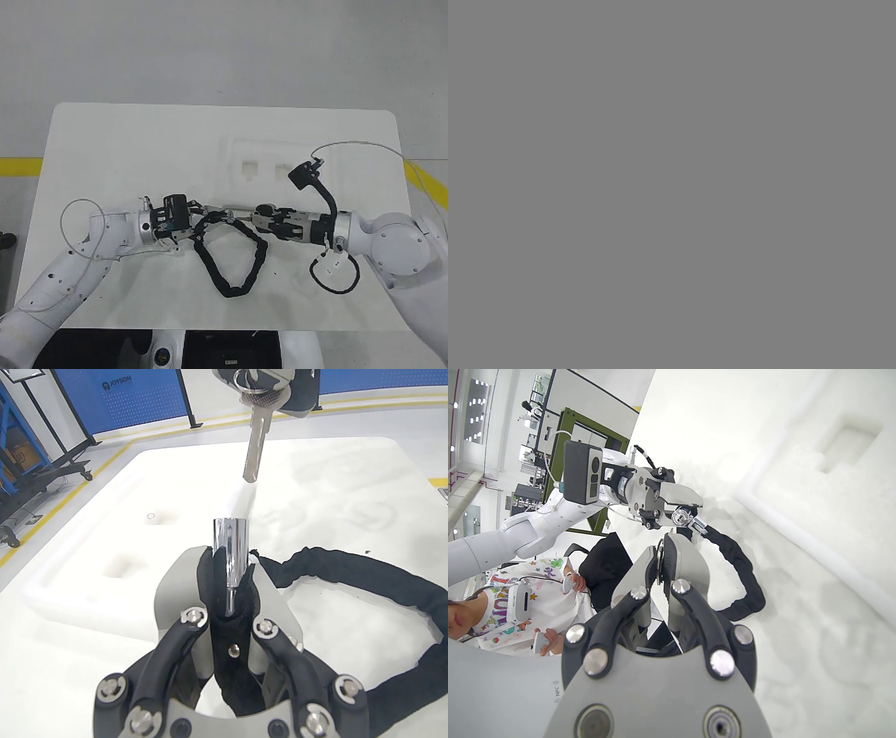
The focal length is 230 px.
The flat silver key seen at (255, 442) has a depth from the camera of 11.2 centimeters.
The white worktop seen at (37, 695) has a depth from the camera of 19.0 centimeters.
The chrome cylinder lock seen at (230, 544) has a depth from the camera of 11.9 centimeters.
